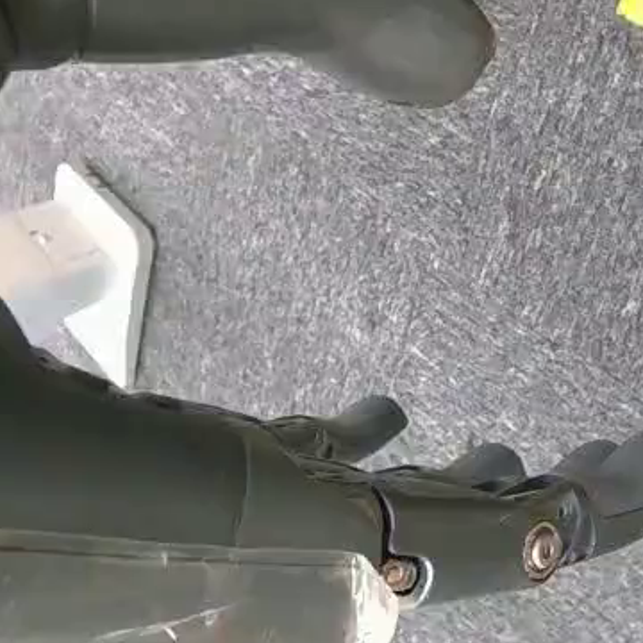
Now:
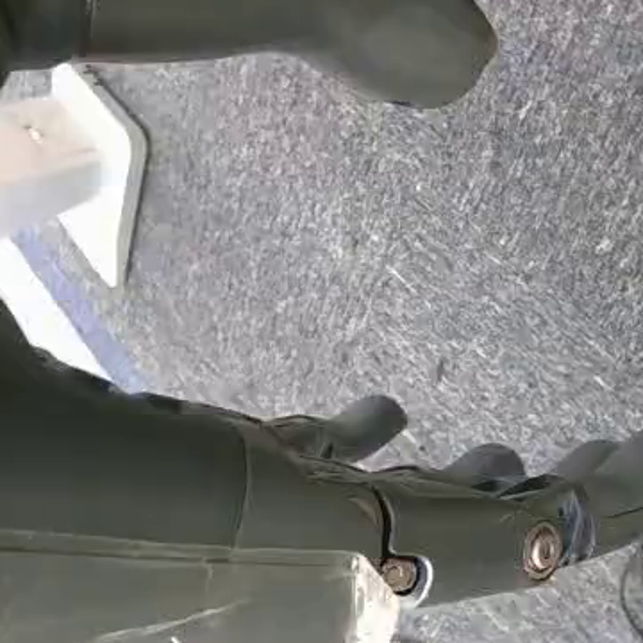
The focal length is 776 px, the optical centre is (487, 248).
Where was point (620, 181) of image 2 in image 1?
[641, 242]
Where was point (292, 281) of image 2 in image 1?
[309, 367]
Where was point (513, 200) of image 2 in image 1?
[533, 270]
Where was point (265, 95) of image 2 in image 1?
[273, 185]
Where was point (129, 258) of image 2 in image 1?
[138, 356]
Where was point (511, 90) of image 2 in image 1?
[524, 162]
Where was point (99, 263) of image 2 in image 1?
[107, 364]
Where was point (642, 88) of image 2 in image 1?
out of view
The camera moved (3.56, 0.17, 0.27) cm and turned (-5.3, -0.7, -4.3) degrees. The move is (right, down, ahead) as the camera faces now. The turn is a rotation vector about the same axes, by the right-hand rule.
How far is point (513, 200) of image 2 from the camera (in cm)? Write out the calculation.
Match in image 1: (533, 270)
Lens distortion: small
Corrected for the turn = (533, 270) rotated by (5.3, 0.7, 4.3) degrees = (544, 202)
Shift in x = 544 - 513 = 31 px
Pixels from centre = 544 - 487 = 57 px
Depth = (focal length * move right - pixels from centre * move ahead) / shift = (776 * 3.56 - 57 * 0.27) / 31 = (2762.56 - 15.39) / 31 = 2747.17 / 31 = 88.6 cm
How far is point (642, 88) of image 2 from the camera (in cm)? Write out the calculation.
Match in image 1: out of view, so can't triangulate
Depth ~ 74.2 cm
